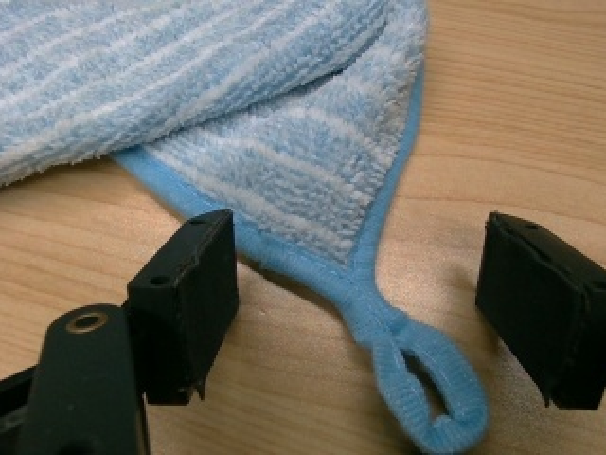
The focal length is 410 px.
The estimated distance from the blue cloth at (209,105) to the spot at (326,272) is 0.064 m.
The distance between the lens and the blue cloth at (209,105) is 0.127 m.
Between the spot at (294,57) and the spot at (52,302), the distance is 0.096 m.
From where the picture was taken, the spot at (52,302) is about 0.108 m away.
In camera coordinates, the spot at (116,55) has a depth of 0.147 m.
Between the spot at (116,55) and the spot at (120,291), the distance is 0.087 m.
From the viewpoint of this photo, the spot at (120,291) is 0.109 m away.
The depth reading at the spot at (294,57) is 0.127 m.
